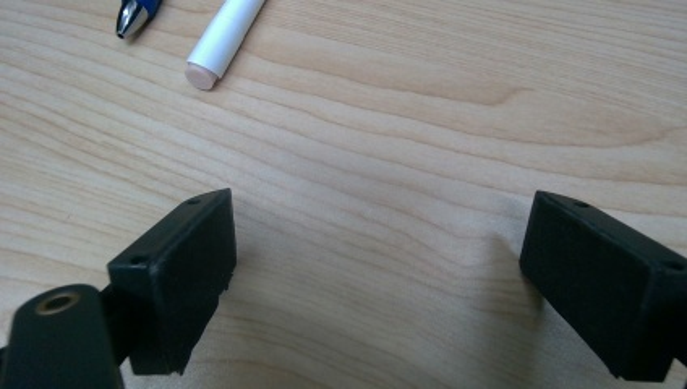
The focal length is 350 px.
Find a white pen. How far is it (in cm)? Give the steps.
Location: (213, 52)
Opposite edges: (206, 29), (237, 48)
Apparent size = sqrt((237 - 206)^2 + (48 - 29)^2) = 36 px
True size ≈ 1.3 cm
Distance = focal length * true size / apparent size = 350 * 1.3 / 36 = 12.6 cm
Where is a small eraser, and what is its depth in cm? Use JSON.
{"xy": [201, 76], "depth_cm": 12.6}
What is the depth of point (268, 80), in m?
0.134
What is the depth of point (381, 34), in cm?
14.5
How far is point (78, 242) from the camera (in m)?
0.110
